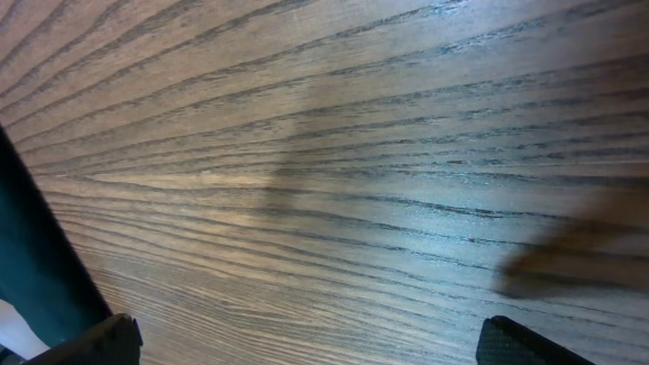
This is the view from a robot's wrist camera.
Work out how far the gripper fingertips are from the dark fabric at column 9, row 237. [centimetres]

23.4 centimeters.

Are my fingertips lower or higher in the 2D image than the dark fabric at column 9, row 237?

Lower.

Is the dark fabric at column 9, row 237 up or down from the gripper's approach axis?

Down.

